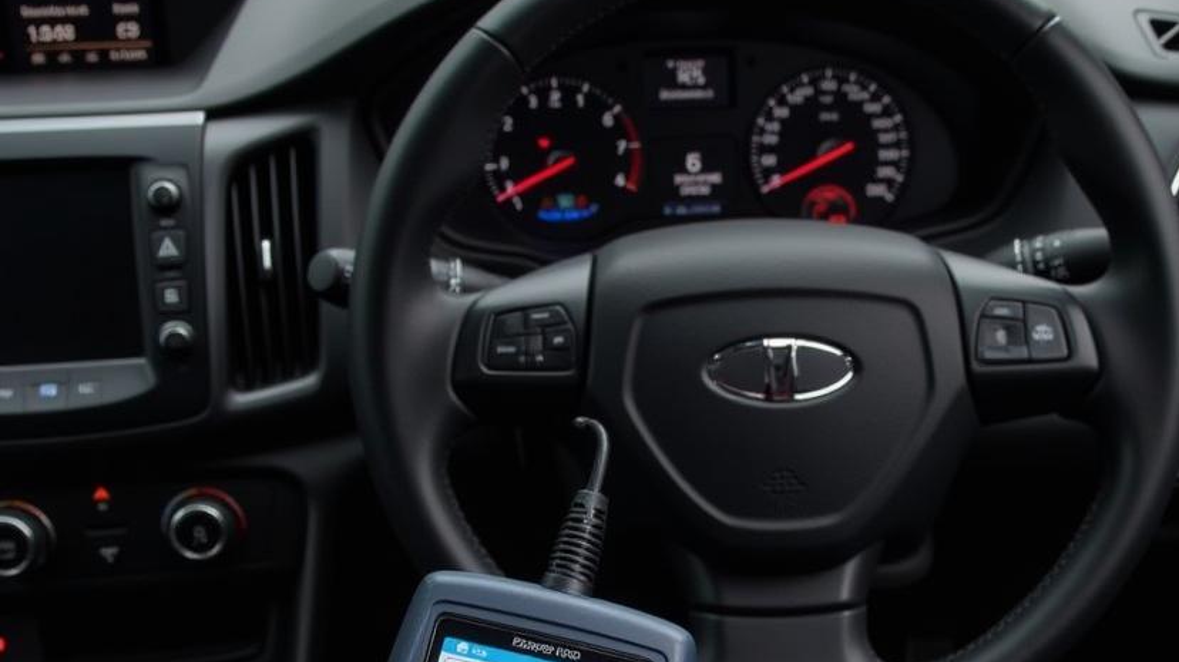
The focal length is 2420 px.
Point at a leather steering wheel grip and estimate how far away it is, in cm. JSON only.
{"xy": [1075, 130], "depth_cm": 100.1}
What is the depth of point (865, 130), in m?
1.229
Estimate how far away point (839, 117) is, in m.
1.225
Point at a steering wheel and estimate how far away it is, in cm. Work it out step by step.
Position in the image: (793, 346)
Endpoints: (373, 194), (1172, 486)
Size in pixels = sqrt((1172 - 373)**2 + (486 - 194)**2) = 851 px
True size ~ 35.5 cm
Distance from the camera = focal length * true size / size in pixels = 2420 * 35.5 / 851 = 101.0 cm
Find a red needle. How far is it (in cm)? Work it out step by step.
Position in the image: (809, 165)
Endpoints: (765, 188), (855, 144)
Size in pixels = sqrt((855 - 765)**2 + (188 - 144)**2) = 100 px
True size ~ 5.1 cm
Distance from the camera = focal length * true size / size in pixels = 2420 * 5.1 / 100 = 123.4 cm
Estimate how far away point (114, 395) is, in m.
1.123
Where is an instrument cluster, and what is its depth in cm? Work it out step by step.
Position in the image: (706, 147)
Endpoints: (483, 164), (947, 128)
Size in pixels = sqrt((947 - 483)**2 + (164 - 128)**2) = 465 px
True size ~ 23.4 cm
Distance from the camera = focal length * true size / size in pixels = 2420 * 23.4 / 465 = 121.8 cm
